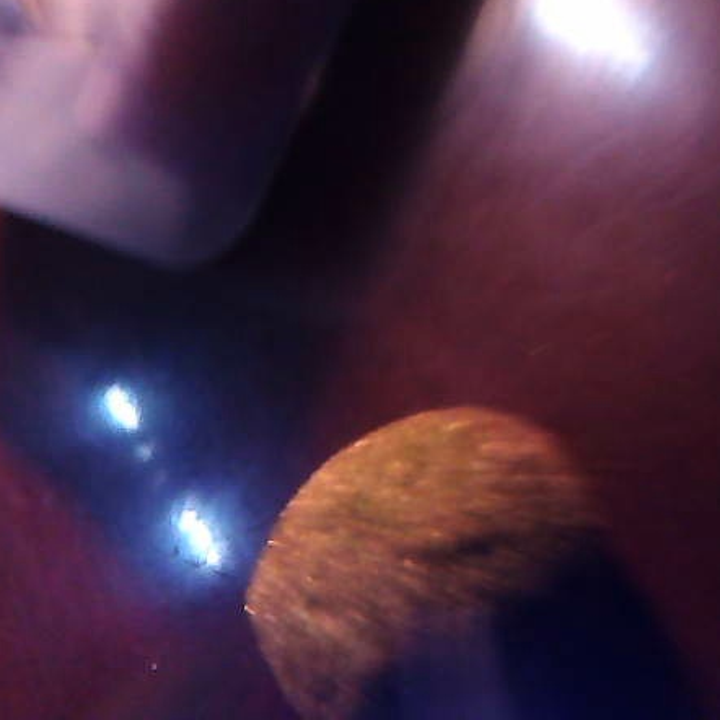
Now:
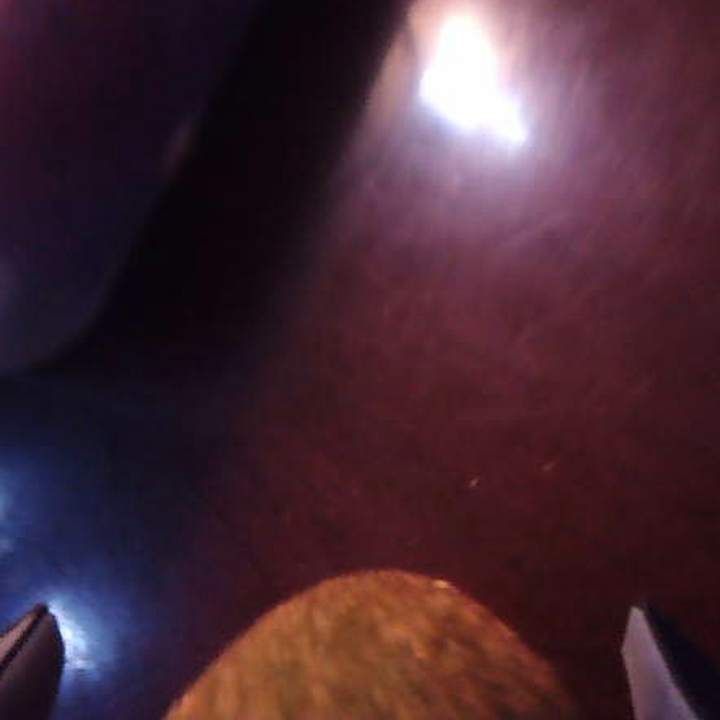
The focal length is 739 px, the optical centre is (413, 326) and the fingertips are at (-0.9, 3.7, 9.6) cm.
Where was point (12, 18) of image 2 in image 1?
out of view
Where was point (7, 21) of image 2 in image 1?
out of view
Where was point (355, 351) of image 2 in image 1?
[452, 248]
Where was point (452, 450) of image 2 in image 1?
[521, 326]
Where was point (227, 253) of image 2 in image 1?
[351, 171]
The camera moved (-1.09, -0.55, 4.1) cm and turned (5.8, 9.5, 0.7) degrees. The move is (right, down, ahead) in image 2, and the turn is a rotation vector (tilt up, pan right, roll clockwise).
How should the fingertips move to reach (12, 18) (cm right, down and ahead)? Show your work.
Match in image 1: out of view, so can't triangulate
Depth by eye: about 14.0 cm
Right of the camera = (x - centre x) * depth / focal length = (12 - 413) * 14.0 / 739 = -7.6 cm
Down from the camera = (y - centre y) * depth / focal length = (18 - 326) * 14.0 / 739 = -5.8 cm
From the fingertips = (right, down, depth) - fingertips = (-7.6, -5.8, 14.0) - (-0.9, 3.7, 9.6) = (-6.7, -9.5, 4.4) cm
Between the fingers? no
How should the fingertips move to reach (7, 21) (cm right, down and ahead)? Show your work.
Match in image 1: out of view, so can't triangulate
Depth by eye: about 13.9 cm
Right of the camera = (x - centre x) * depth / focal length = (7 - 413) * 13.9 / 739 = -7.6 cm
Down from the camera = (y - centre y) * depth / focal length = (21 - 326) * 13.9 / 739 = -5.7 cm
From the fingertips = (right, down, depth) - fingertips = (-7.6, -5.7, 13.9) - (-0.9, 3.7, 9.6) = (-6.7, -9.4, 4.3) cm
Between the fingers? no
